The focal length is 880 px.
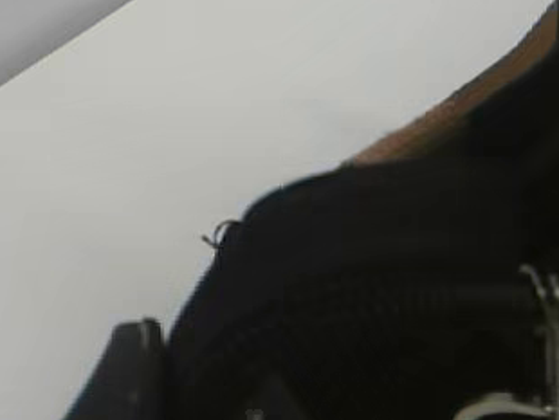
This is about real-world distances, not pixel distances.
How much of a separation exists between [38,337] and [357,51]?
0.25 meters

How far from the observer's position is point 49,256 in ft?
1.33

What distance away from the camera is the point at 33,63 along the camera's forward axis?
1.774ft

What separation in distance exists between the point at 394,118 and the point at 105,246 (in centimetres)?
16.6

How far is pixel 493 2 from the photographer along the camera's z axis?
0.54 meters

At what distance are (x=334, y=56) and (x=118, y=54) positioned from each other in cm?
12.5

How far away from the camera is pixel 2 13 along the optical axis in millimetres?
505

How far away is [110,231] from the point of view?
415mm

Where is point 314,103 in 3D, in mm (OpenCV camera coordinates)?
(19, -57, 478)

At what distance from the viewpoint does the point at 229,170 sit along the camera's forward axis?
444 millimetres

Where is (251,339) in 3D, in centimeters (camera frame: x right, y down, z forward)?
(-0.3, 1.5, 10.7)

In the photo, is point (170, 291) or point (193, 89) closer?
point (170, 291)

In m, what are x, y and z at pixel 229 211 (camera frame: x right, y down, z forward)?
(-0.024, 0.001, 0.426)

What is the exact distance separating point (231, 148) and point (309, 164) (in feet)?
0.13

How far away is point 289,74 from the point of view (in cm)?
49.5

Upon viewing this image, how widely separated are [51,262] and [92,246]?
2.1cm

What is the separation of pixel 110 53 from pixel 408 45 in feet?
0.56

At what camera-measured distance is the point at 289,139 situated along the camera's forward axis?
459 mm

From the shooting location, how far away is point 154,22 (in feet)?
1.73
